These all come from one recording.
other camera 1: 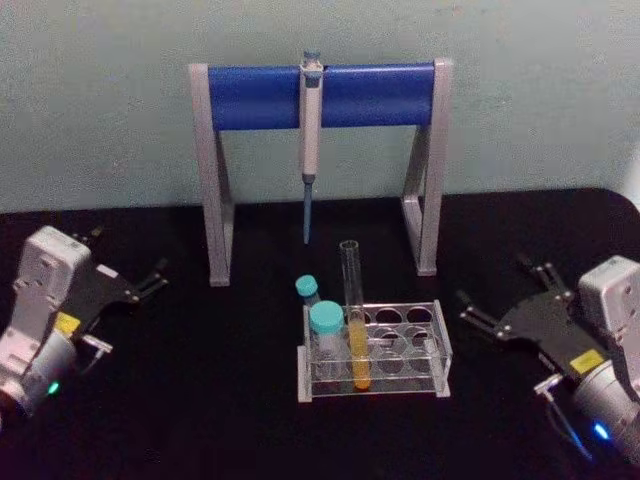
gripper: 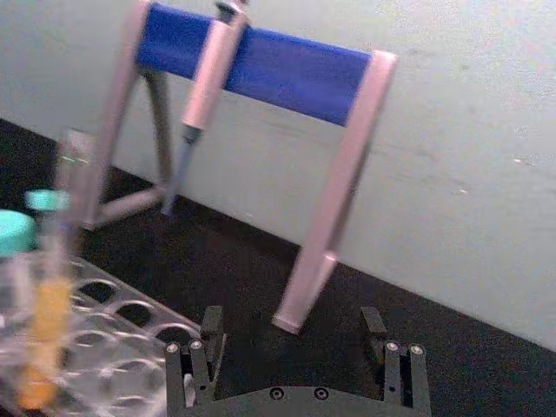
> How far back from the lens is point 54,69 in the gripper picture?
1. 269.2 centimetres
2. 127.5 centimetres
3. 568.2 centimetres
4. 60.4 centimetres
4.
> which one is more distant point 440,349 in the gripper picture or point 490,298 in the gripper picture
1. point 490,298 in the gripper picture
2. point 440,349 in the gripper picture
1.
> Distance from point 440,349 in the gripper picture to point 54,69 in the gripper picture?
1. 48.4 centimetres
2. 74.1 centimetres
2.
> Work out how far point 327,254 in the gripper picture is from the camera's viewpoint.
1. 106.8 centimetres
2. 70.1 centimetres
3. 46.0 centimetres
3.
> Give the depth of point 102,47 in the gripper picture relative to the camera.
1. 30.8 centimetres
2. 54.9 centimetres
2.
